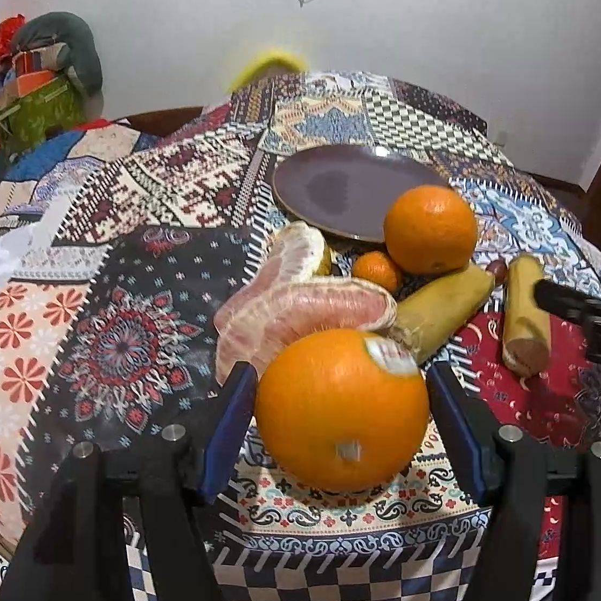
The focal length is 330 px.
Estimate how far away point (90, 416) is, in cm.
13.5
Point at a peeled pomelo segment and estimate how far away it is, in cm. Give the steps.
Position in the image: (293, 311)
Edge pixels: (216, 351), (382, 287)
Apparent size = sqrt((382 - 216)^2 + (351 - 287)^2) = 178 px
Physical size: about 9.5 cm
Distance from the camera = focal length * physical size / apparent size = 330 * 9.5 / 178 = 17.6 cm
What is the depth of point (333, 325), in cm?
16.9
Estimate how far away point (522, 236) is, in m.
0.316
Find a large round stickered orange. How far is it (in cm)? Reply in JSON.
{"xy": [341, 401], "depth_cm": 8.6}
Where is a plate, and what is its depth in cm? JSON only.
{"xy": [341, 189], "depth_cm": 33.2}
